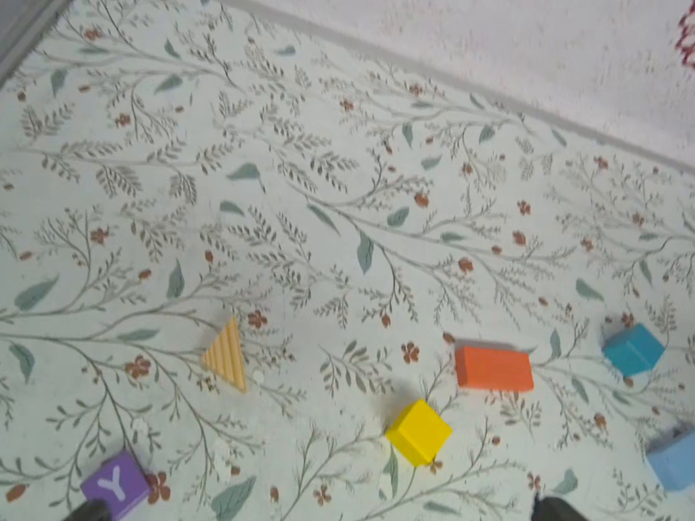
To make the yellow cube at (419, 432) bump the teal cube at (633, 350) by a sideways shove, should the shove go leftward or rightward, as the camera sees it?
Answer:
rightward
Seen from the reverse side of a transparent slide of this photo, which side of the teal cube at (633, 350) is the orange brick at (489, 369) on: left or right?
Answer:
right
